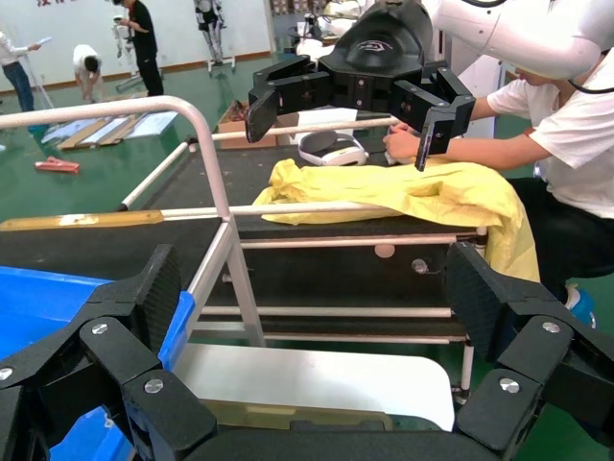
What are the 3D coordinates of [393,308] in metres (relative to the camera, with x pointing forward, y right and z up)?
(1.344, 0.274, -0.250)

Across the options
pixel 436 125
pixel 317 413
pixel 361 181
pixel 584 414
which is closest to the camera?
pixel 584 414

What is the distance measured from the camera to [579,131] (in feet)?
3.346

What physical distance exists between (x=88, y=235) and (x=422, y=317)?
989 millimetres

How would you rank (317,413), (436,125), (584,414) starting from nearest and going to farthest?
(584,414) < (436,125) < (317,413)

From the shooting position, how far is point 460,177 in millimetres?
1044

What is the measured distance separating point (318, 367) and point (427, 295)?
72.7 cm

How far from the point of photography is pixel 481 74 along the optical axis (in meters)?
1.787

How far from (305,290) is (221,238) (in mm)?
709

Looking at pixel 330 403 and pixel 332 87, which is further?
pixel 330 403

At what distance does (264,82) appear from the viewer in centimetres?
29.4

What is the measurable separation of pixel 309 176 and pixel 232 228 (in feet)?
1.616

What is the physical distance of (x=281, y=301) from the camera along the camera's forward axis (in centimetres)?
139.1

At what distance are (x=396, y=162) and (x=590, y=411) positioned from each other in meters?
1.345

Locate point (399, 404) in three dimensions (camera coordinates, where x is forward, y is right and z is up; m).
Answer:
(0.702, 0.154, -0.292)

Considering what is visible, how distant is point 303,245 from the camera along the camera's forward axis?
1.173 metres

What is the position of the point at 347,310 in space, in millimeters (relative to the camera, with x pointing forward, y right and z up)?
(1350, 129, -258)

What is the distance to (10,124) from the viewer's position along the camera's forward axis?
2.471ft

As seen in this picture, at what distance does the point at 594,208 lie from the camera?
3.876 feet

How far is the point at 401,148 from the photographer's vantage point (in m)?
1.321

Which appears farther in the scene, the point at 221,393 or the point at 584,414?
the point at 221,393

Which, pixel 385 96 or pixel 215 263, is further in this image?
pixel 215 263

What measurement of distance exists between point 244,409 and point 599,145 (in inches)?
39.59
